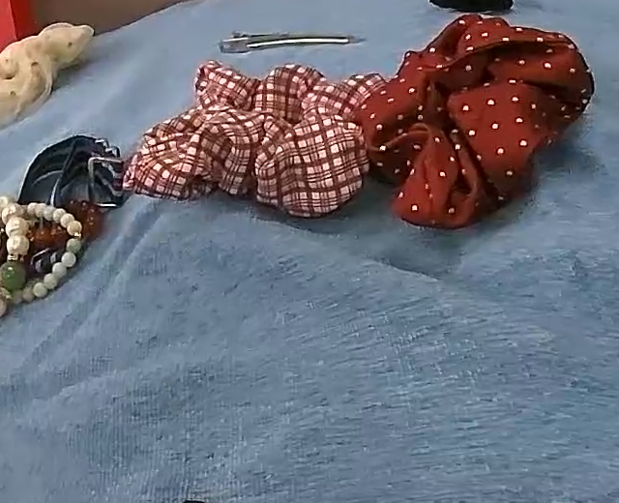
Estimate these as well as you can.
(1) Please verify whether the lens is less than 30 cm from pixel (273, 220). Return JSON.
Solution: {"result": true}
(2) Please verify whether the lens is less than 30 cm from pixel (386, 224). Return JSON.
Solution: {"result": true}
(3) Please verify whether the lens is less than 8 cm from pixel (552, 181). Return JSON.
Solution: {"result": false}
(4) Please verify whether the lens is less than 11 cm from pixel (16, 284). Return JSON.
Solution: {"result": false}
(5) Please verify whether the lens is less than 40 cm from pixel (95, 343). Return JSON.
Solution: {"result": true}
(6) Please verify whether the lens is less than 10 cm from pixel (290, 220). Return JSON.
Solution: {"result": false}
(7) What is the distance between the camera and pixel (141, 40)? Give it in centimeters. Return JSON.
Solution: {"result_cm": 41.2}
